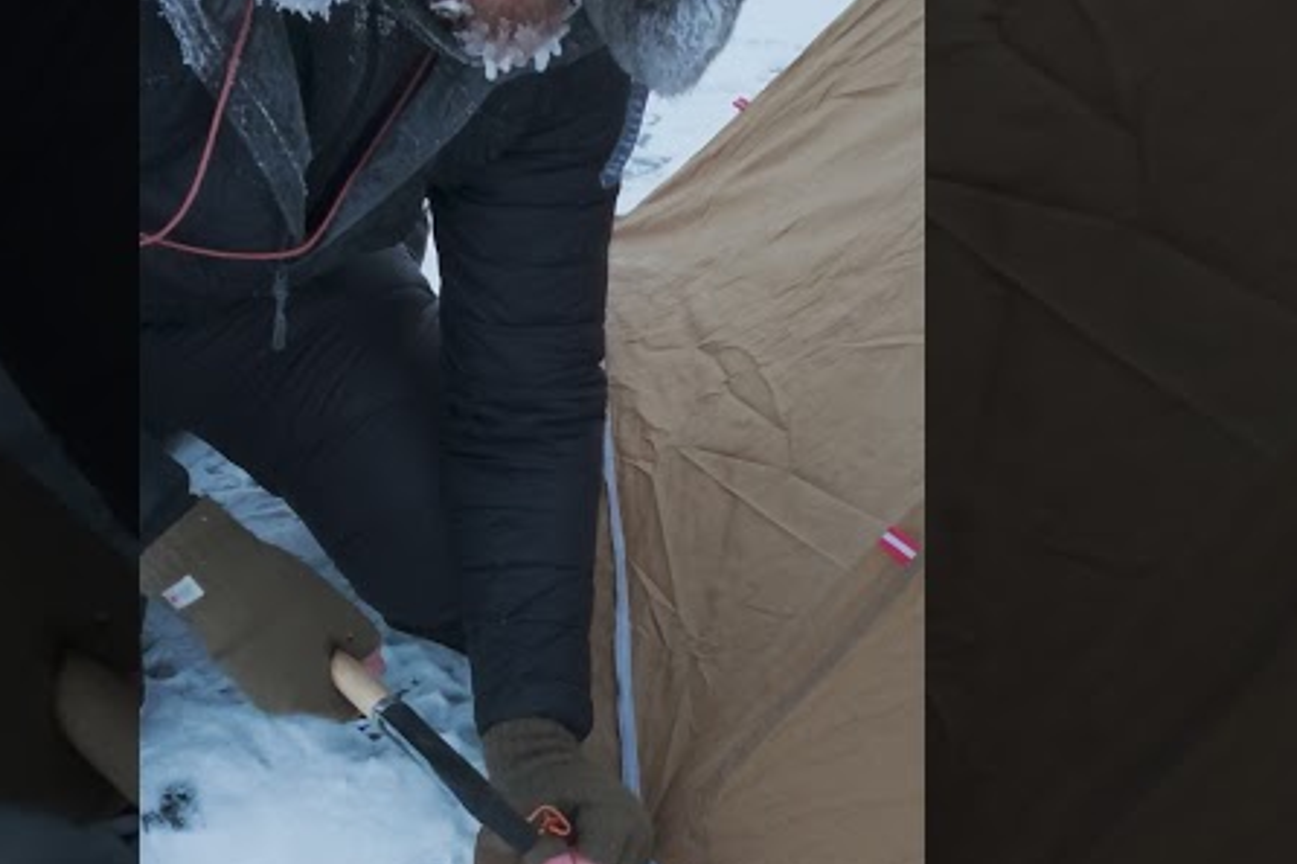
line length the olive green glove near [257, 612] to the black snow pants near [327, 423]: 0.14 metres.
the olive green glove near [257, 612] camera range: 1.27 metres.
